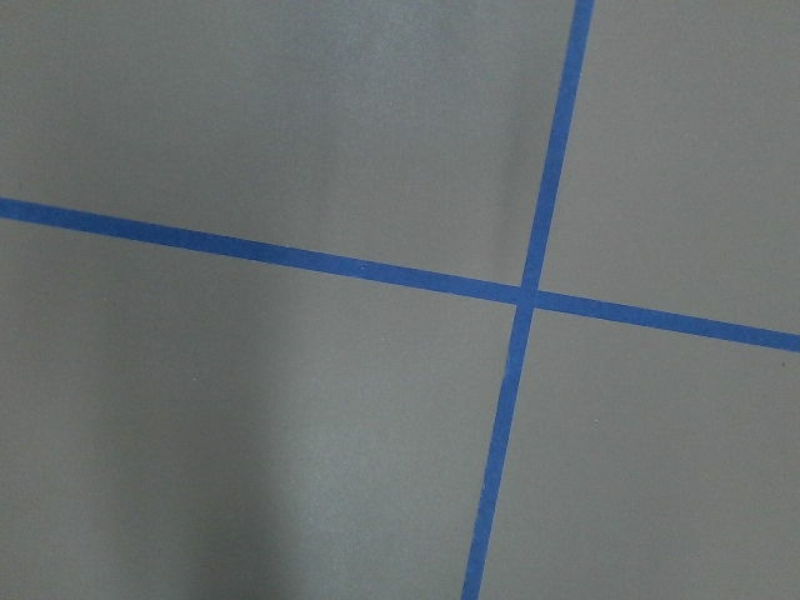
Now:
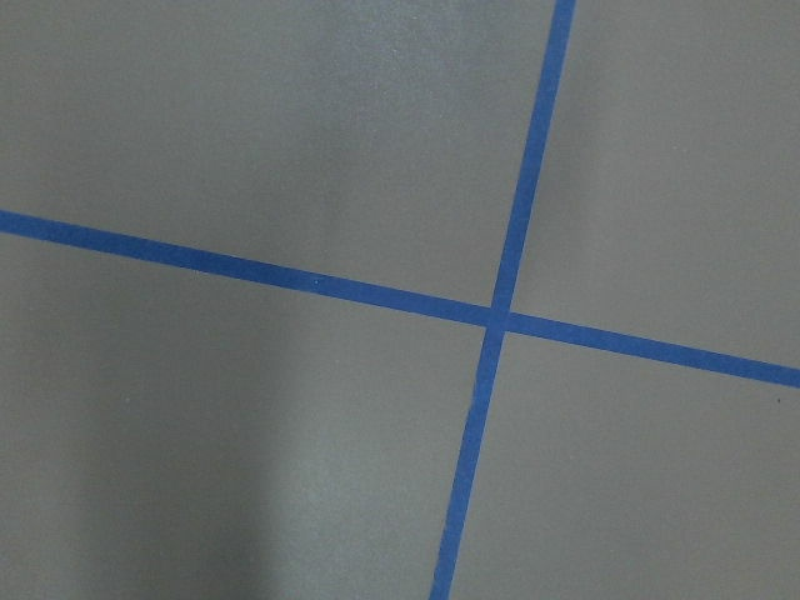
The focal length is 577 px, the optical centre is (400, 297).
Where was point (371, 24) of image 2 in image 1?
[407, 27]
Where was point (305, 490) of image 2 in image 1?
[356, 456]
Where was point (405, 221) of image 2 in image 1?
[441, 210]
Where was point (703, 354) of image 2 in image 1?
[714, 324]
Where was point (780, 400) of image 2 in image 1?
[784, 364]
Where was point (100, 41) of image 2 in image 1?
[158, 51]
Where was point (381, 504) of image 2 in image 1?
[425, 467]
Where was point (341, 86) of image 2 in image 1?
[381, 87]
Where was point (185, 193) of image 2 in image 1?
[241, 189]
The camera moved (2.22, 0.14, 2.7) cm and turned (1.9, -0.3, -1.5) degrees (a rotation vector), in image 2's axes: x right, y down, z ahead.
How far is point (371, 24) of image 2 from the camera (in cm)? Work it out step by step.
Match in image 1: (407, 27)
Lens distortion: small
With the camera's turn undone = (407, 27) rotated by (-1.9, 0.3, 1.5) degrees = (417, 50)
Shift in x = 417 - 371 = 46 px
Pixels from centre = 417 - 400 = 17 px
Depth = (focal length × move right - pixels from centre × move ahead) / shift = (577 × 2.22 - 17 × 2.7) / 46 = (1280.94 - 45.9) / 46 = 1235.04 / 46 = 26.8 cm
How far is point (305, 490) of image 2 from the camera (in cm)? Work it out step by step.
Match in image 1: (356, 456)
Lens distortion: small
With the camera's turn undone = (356, 456) rotated by (-1.9, 0.3, 1.5) degrees = (354, 476)
Shift in x = 354 - 305 = 49 px
Pixels from centre = 354 - 400 = -46 px
Depth = (focal length × move right - pixels from centre × move ahead) / shift = (577 × 2.22 - (-46) × 2.7) / 49 = (1280.94 - (-124.2)) / 49 = 1405.14 / 49 = 28.7 cm
